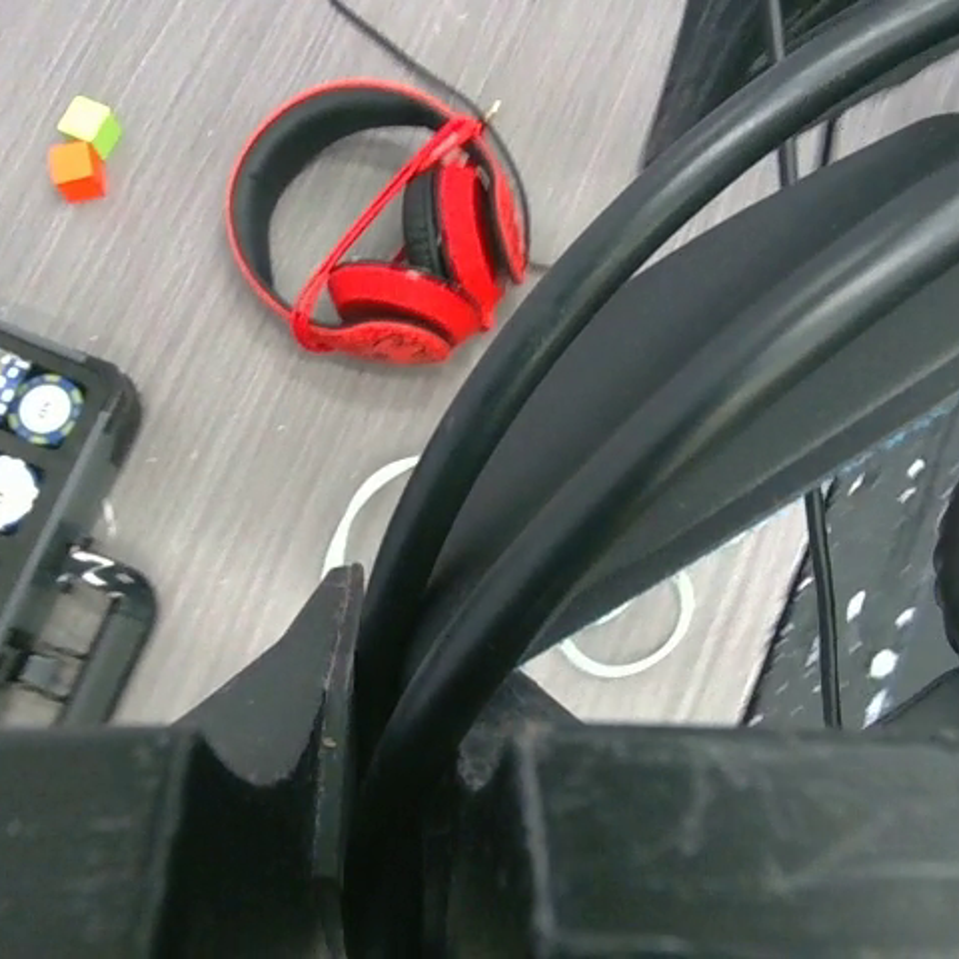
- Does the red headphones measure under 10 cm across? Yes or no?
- No.
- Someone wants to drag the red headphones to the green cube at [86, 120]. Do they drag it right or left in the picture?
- Left.
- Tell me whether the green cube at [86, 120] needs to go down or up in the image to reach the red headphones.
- Down.
